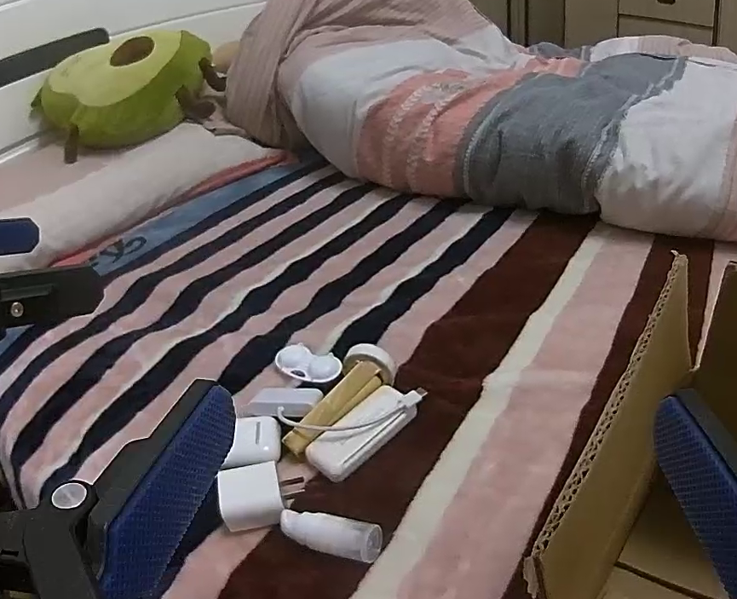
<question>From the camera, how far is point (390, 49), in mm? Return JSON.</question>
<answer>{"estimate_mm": 805}</answer>
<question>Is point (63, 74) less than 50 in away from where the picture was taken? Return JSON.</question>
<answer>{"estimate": true}</answer>
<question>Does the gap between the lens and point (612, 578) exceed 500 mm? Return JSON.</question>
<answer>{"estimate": false}</answer>
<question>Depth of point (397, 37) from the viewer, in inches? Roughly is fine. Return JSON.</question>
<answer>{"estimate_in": 35}</answer>
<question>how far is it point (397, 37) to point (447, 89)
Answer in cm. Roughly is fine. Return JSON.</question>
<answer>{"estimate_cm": 30}</answer>
